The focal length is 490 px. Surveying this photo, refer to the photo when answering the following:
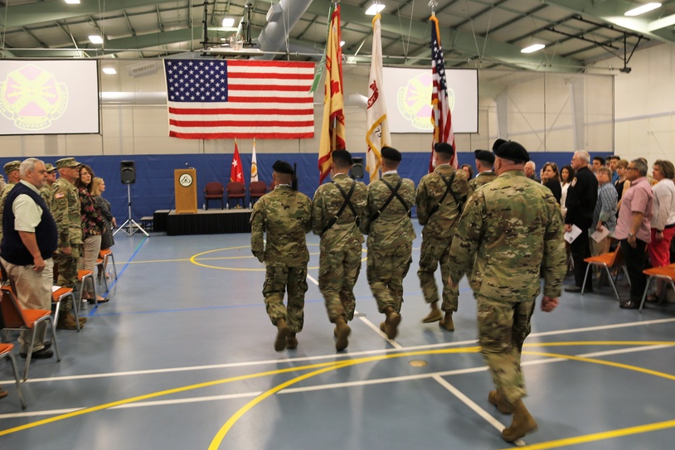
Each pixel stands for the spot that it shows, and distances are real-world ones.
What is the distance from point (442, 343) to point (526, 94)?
1979 cm

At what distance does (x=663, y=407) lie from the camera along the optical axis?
139 inches

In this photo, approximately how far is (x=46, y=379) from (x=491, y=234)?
370 cm

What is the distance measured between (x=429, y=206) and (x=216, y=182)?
12.4 m

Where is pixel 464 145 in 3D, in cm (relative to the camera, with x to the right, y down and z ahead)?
(528, -331, 2067)

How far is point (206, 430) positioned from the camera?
10.5 feet

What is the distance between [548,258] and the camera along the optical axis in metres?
3.20

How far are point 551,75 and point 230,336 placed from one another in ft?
67.3

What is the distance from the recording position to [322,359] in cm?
445

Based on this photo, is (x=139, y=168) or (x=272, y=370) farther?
(x=139, y=168)

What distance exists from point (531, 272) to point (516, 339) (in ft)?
1.66

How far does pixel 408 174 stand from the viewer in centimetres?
1840

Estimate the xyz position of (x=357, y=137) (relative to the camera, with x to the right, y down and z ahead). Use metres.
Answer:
(0.88, -3.85, 21.78)

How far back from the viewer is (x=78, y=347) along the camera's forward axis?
4825 mm

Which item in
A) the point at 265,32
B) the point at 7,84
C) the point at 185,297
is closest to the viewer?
the point at 185,297

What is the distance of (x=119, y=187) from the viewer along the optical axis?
15938mm

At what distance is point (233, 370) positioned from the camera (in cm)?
421

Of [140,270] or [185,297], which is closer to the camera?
[185,297]

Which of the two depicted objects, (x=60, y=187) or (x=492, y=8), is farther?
(x=492, y=8)

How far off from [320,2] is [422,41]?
4.81m

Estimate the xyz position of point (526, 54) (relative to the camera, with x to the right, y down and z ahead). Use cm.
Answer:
(745, -676, 1974)

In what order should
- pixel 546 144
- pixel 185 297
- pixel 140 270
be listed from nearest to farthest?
pixel 185 297, pixel 140 270, pixel 546 144

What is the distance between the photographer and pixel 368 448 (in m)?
2.97
